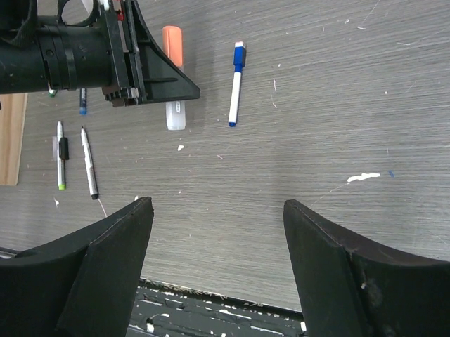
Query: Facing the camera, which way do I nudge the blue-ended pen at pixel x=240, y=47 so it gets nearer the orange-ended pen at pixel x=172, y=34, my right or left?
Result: Right
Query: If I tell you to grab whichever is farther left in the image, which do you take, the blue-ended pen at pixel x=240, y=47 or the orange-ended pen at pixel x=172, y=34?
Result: The orange-ended pen
